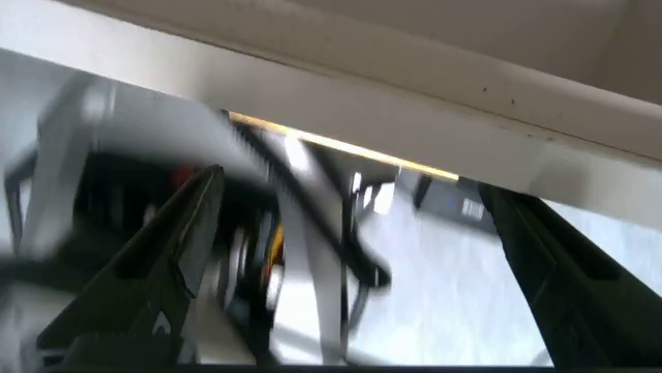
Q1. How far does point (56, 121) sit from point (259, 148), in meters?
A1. 0.276 m

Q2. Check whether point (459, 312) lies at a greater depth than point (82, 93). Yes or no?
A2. yes

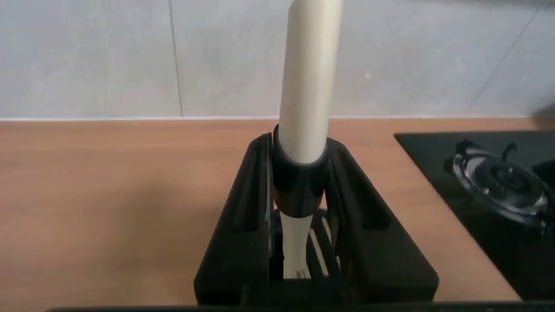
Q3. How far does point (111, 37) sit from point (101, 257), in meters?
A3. 0.407 m

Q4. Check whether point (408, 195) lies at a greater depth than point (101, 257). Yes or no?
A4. yes

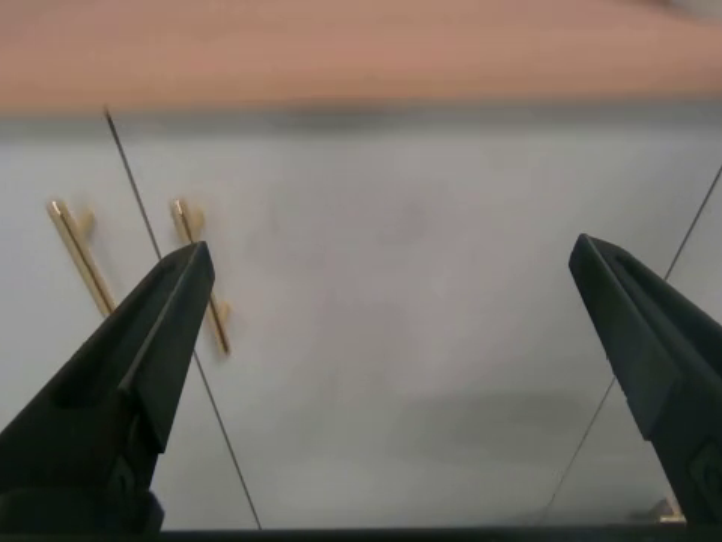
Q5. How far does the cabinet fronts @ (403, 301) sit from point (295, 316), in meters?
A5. 0.091 m

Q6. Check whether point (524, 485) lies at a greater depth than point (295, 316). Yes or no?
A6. yes

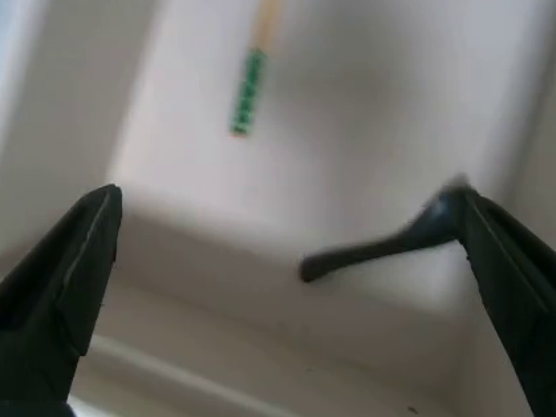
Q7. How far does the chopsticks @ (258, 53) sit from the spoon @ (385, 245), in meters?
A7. 0.195 m

